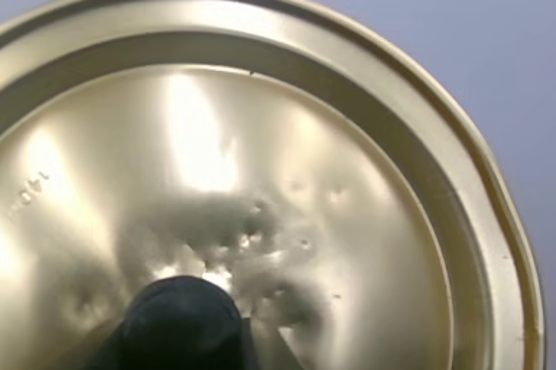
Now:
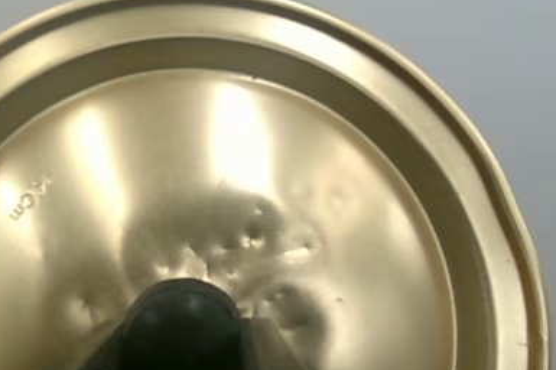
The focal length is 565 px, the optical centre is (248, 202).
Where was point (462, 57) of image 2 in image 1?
out of view
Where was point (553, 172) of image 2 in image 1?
[519, 69]
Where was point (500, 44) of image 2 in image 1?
out of view
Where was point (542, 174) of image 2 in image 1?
[507, 73]
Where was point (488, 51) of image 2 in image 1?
out of view
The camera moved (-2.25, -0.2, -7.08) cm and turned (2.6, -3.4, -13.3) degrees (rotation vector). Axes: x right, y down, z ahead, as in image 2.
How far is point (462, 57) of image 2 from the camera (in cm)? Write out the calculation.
In image 1: out of view, so can't triangulate
Depth ≈ 38.2 cm
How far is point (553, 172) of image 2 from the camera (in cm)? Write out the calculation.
In image 1: (519, 69)
Lens distortion: small
Without the rotation = (519, 69) rotated by (-2.6, 3.4, 13.3) degrees = (580, 163)
Disparity in x = 580 − 553 = 27 px
Pixels from centre = 580 − 248 = 332 px
Depth = (focal length × move right − pixels from centre × move ahead) / disparity = (565 × (-2.25) − 332 × (-7.08)) / 27 = (-1271.25 − (-2350.56)) / 27 = 1079.31 / 27 = 40.0 cm
